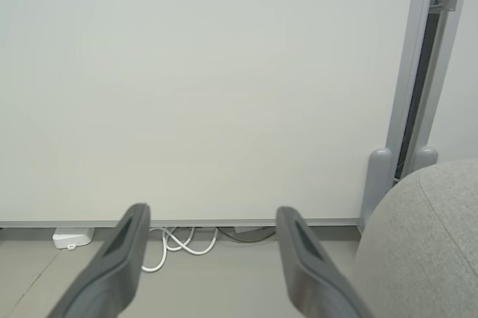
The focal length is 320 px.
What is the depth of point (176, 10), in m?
0.52
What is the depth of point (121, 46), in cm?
56.4
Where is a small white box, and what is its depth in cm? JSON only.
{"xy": [70, 238], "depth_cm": 83.5}
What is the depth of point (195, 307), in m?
0.64
